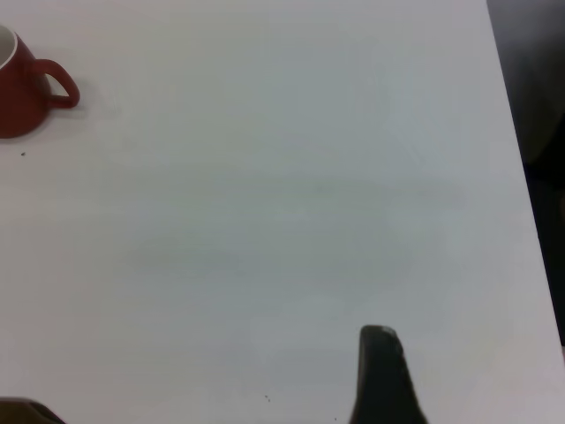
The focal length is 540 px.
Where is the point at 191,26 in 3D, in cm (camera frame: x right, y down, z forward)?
(-10.3, -22.7, 64.5)

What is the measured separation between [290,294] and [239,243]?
0.231 ft

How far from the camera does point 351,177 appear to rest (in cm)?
54.6

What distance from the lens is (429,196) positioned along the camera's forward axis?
0.535 metres

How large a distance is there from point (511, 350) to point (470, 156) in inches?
7.89

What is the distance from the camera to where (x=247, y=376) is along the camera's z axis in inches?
17.73

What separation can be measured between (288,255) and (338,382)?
12.2 cm

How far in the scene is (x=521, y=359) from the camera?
1.506 feet

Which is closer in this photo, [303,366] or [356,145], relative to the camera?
[303,366]

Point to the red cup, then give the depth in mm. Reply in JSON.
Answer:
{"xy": [22, 88], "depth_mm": 523}

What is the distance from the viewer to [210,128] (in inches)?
22.59

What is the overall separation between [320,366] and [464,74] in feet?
1.218

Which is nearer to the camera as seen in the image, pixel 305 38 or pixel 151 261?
pixel 151 261

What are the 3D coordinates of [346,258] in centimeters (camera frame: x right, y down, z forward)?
(6.4, 3.9, 50.3)

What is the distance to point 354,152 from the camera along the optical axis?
561mm

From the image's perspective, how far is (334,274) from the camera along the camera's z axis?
19.48 inches

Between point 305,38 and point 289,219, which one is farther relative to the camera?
point 305,38

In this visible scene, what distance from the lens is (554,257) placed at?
0.779 m
